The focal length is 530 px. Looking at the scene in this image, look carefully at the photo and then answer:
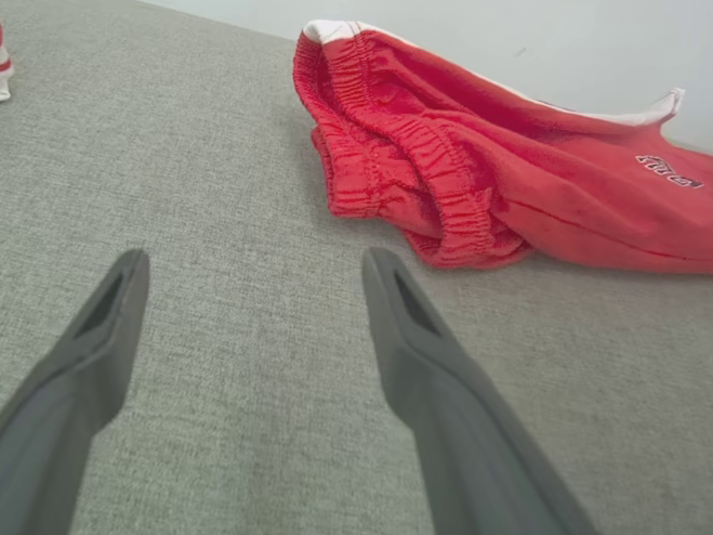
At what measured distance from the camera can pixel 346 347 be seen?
18.9 centimetres

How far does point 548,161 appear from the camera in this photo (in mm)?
236

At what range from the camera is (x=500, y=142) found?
0.234 metres

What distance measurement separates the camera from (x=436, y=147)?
0.721 ft

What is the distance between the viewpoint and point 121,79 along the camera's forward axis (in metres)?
0.264

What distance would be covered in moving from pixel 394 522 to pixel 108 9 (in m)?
0.371

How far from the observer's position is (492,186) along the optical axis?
221 millimetres

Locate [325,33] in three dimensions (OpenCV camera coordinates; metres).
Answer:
(-0.014, -0.104, 0.231)

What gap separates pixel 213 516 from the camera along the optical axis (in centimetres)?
14.0

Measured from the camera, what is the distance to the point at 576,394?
21.1 centimetres

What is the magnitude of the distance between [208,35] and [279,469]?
30.9cm

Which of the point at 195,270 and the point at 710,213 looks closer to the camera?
the point at 195,270

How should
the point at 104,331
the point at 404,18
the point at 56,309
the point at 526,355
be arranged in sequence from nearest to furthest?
the point at 104,331
the point at 56,309
the point at 526,355
the point at 404,18

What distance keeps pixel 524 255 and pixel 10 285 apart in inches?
8.35

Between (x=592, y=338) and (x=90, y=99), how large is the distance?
254 millimetres

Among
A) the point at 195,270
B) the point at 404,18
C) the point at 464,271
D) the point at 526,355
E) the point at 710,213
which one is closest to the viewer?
the point at 195,270

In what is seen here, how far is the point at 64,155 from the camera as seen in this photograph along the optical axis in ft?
0.676

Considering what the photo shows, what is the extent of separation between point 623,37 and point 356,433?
0.601 m

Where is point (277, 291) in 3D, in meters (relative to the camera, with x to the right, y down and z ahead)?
(-0.029, 0.009, 0.194)

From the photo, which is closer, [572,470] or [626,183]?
[572,470]

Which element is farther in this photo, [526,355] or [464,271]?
[464,271]

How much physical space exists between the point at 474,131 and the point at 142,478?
0.182 m

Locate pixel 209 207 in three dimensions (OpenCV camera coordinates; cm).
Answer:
(-6.1, -2.5, 21.2)
